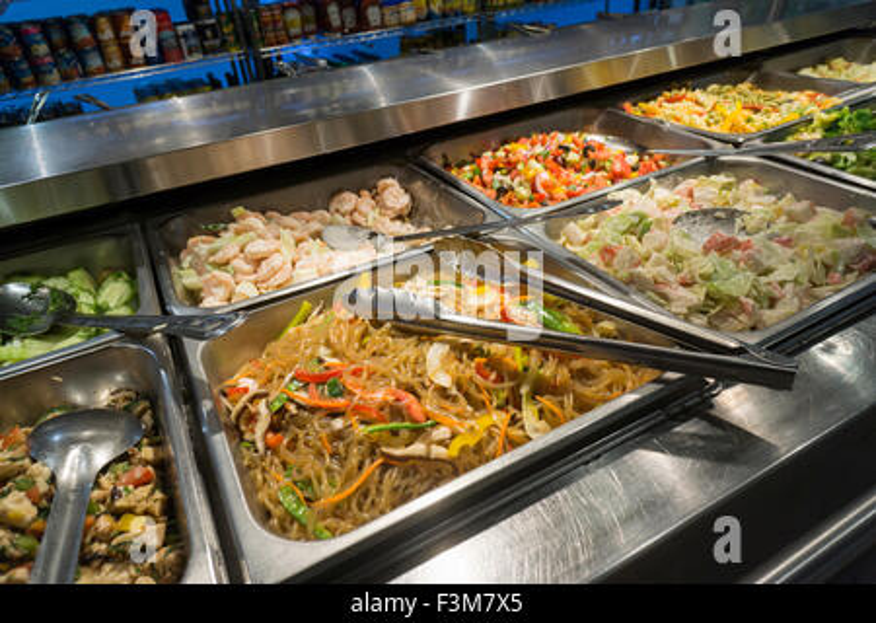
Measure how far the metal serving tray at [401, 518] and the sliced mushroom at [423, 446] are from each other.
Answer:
8 centimeters
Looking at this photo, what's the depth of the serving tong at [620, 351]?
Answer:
52 centimeters
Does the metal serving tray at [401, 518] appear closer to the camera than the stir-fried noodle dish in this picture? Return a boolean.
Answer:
True
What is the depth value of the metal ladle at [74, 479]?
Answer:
49 centimeters
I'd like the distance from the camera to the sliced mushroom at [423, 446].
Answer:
53 centimeters
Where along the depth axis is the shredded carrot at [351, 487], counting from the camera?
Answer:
51 centimeters
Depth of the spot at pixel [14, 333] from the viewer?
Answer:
65 centimeters
